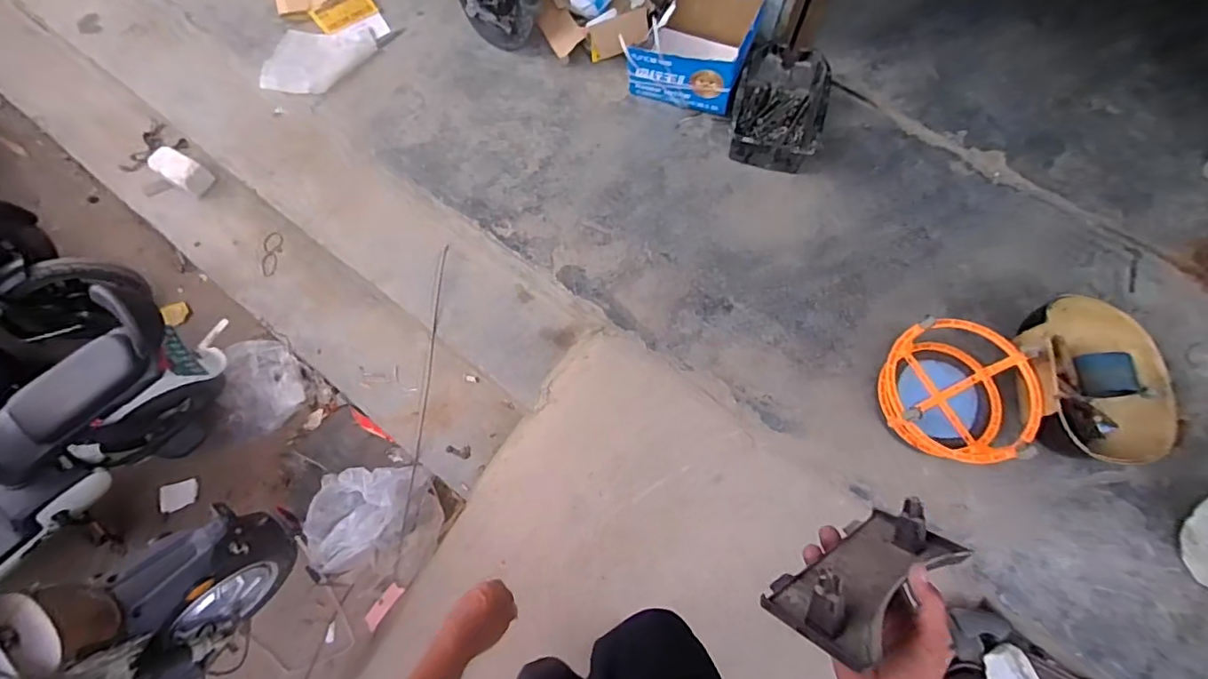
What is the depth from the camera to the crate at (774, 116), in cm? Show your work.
Edges: (781, 44), (756, 167)
Actual span across the view ~ 35.8 cm
Apparent span = sqrt((781 - 756)**2 + (167 - 44)**2) = 126 px
Focal length ~ 530 px
Depth = focal length * actual span / apparent span = 530 * 35.8 / 126 = 150.6 cm
